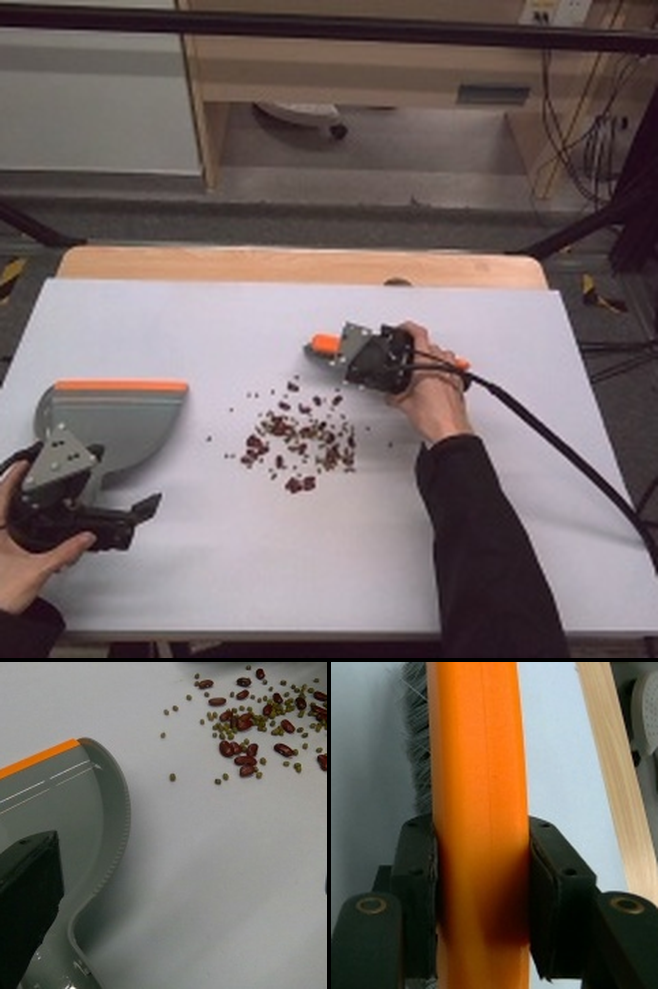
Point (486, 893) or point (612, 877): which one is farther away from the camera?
The farther one is point (612, 877).
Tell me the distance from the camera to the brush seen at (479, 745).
The depth is 3.2 inches.
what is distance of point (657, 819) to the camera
Around 69.8 inches.
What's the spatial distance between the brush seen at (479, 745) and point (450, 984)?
They're about 2.2 inches apart.
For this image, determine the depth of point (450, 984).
3.4 inches.
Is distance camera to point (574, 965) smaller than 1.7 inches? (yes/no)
no
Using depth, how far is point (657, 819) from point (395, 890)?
73.0 inches
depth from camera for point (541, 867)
Somewhere near 3.2 inches.
